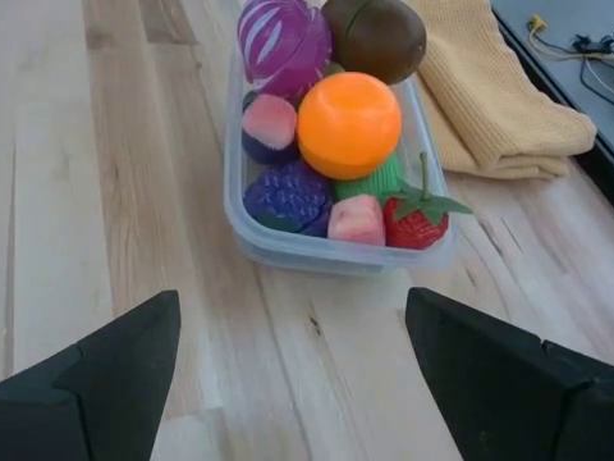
As the image shows it, is the produce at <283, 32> left or right of the strawberry at <416, 218>?
left
Going by the photo, to move the produce to where the brown kiwi is, would you go right or left?
right
In this photo, which way must the orange at <348, 132> travel vertically to reach the brown kiwi: up or down?
up
Is the orange at <348, 132> thinner than 0.9 inches in width?
No.
With respect to the picture, does the brown kiwi head down or up to reach the strawberry at <416, 218>?
down
